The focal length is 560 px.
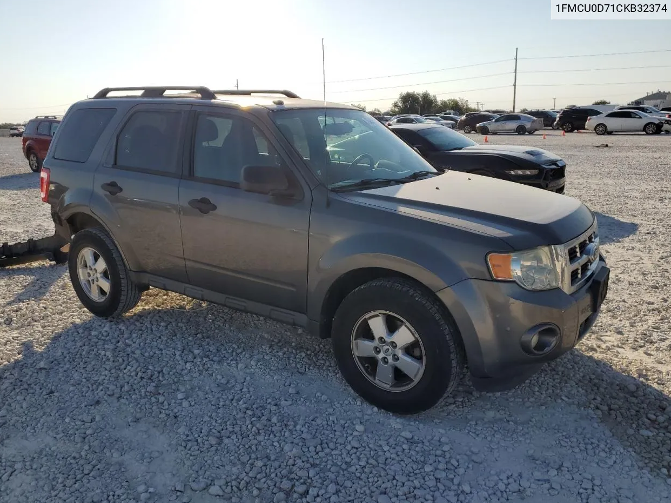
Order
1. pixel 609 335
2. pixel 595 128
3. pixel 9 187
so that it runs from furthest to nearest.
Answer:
pixel 595 128
pixel 9 187
pixel 609 335

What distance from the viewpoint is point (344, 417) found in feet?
11.5

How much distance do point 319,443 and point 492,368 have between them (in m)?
1.09

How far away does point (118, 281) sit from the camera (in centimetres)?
477

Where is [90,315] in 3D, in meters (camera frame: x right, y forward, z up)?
(-2.30, 5.21, -0.60)

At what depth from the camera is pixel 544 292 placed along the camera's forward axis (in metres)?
3.10

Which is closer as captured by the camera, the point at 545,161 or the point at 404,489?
the point at 404,489

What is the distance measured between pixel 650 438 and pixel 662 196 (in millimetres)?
8928

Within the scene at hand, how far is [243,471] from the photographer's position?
9.86 ft

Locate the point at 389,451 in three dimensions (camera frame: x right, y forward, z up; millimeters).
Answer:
(306, 3171, -1137)

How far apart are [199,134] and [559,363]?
10.4 ft

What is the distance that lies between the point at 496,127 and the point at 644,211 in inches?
1154

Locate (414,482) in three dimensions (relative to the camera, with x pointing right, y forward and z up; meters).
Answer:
(0.41, 2.91, -1.20)

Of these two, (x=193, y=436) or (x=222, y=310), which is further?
(x=222, y=310)

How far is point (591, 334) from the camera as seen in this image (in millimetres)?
4632

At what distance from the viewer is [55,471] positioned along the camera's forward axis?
3000 millimetres

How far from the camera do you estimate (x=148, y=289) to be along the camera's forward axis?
520cm

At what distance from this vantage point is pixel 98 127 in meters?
4.88

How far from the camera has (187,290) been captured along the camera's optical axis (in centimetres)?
442

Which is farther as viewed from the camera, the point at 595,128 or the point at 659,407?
the point at 595,128

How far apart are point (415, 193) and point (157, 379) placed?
2.25m

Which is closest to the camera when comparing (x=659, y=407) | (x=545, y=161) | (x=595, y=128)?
(x=659, y=407)

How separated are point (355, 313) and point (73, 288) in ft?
10.7
